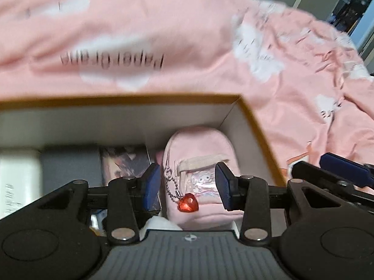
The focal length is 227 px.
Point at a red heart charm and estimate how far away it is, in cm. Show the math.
Pixel: (188, 203)
Opposite edges: (178, 203), (198, 203)
Span in pixels = 198 - 178 = 20 px
Actual span ~ 2.0 cm
Depth = focal length * actual span / span in pixels = 227 * 2.0 / 20 = 22.7 cm
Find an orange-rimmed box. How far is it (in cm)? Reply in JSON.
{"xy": [104, 99], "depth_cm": 20.5}
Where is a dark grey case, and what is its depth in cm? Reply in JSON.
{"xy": [68, 163], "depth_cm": 22.5}
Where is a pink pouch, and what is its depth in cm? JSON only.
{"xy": [201, 151], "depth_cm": 26.3}
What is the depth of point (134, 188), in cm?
10.3
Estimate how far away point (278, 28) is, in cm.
76.9
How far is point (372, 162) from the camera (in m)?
0.261
